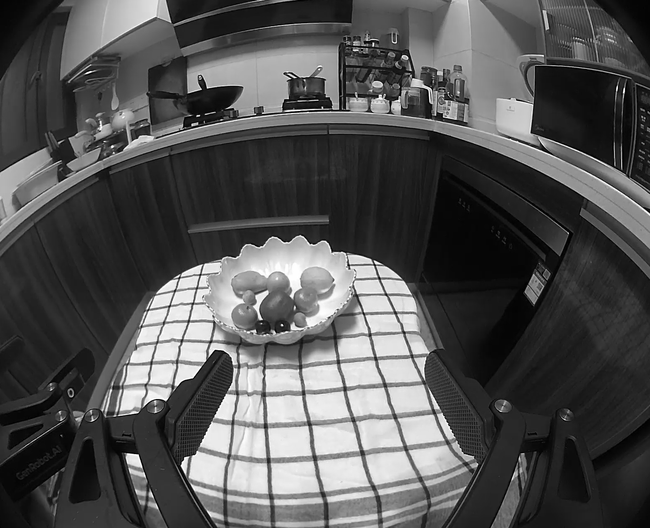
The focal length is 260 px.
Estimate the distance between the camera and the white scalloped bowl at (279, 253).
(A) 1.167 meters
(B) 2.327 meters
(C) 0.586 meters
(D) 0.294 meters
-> (C)
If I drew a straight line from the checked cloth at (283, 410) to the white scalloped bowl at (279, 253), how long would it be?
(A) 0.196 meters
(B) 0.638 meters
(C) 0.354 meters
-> (C)
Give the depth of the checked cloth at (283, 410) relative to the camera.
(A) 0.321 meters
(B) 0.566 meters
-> (A)
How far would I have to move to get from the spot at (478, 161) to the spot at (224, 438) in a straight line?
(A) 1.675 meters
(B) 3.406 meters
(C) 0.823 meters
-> (C)
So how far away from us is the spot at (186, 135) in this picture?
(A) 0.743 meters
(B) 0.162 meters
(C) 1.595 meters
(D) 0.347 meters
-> (A)
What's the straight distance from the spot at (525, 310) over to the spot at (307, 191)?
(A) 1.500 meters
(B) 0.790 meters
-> (B)
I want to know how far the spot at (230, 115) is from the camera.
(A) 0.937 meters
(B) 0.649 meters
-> (A)
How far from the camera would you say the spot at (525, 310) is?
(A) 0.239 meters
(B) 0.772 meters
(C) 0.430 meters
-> (C)
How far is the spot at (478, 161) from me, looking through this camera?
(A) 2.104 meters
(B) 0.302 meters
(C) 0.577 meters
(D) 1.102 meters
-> (C)
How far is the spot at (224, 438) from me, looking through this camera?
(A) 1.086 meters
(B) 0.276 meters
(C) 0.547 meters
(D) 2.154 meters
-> (B)
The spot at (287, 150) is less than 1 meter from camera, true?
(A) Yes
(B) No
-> (A)
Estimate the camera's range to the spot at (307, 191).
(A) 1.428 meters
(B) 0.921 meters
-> (B)
